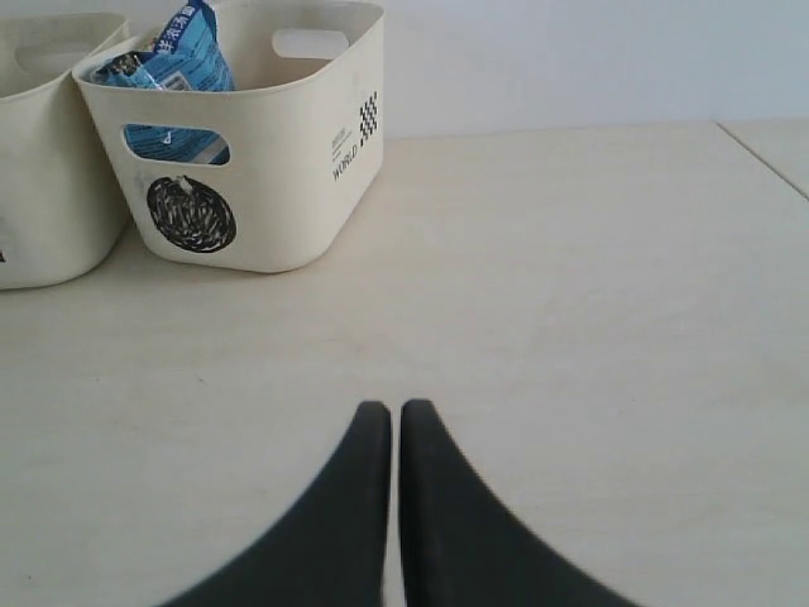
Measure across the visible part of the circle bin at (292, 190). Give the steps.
Actual size ≈ 23.9 cm
Opposite edges: (100, 136), (382, 136)
Size in the image = 382 − 100 = 282 px
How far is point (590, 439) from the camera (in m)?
0.335
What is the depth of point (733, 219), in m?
0.514
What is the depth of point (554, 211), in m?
0.537
